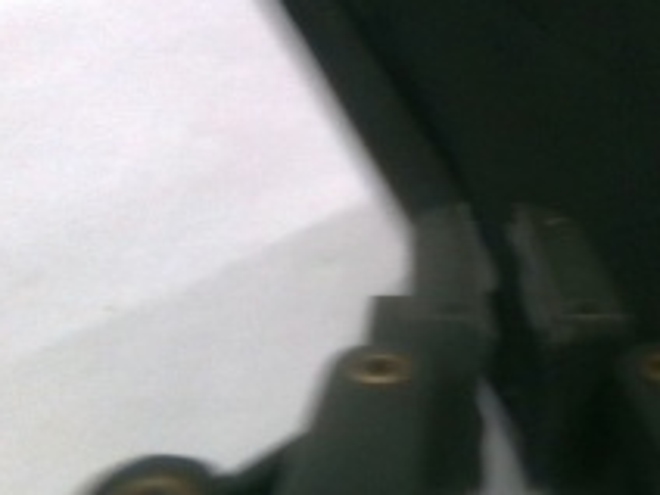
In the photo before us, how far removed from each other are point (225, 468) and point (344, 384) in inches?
1.65

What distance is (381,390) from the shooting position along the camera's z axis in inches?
2.57

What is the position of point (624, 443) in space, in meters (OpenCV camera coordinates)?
(0.029, 0.020, 0.064)

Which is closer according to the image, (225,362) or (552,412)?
(552,412)

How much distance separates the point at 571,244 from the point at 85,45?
0.297ft

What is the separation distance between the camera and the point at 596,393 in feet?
0.23

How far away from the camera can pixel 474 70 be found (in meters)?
0.11

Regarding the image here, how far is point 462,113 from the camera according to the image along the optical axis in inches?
4.24

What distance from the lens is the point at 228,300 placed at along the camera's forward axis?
11.0 cm

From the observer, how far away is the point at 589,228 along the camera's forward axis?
99 millimetres

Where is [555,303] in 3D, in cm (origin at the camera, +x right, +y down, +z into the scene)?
(2.5, 0.6, 7.2)

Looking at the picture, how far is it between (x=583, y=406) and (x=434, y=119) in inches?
2.09

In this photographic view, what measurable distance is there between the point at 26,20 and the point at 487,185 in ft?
0.28

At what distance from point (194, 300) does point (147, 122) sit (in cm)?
3.3

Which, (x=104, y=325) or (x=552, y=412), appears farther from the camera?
(x=104, y=325)

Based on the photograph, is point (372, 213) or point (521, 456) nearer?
point (521, 456)

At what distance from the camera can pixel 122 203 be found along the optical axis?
0.11m

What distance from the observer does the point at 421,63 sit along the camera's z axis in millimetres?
112

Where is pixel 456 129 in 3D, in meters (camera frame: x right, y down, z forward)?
(0.020, -0.019, 0.106)

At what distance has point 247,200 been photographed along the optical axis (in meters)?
0.12
